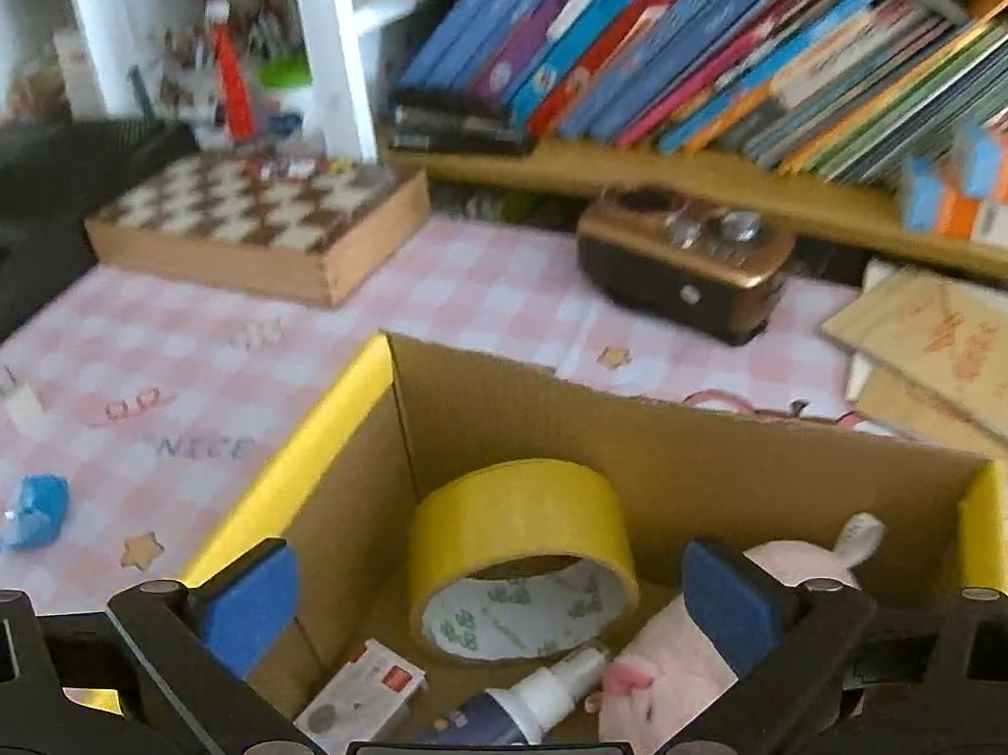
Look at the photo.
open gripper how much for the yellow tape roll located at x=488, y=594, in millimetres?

82 mm

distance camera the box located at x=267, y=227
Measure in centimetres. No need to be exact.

52 cm from the camera.

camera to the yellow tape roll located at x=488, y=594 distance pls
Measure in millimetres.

Estimated at 311 mm.

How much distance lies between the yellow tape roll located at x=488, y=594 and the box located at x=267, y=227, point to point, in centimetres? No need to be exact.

Close to 34 cm.

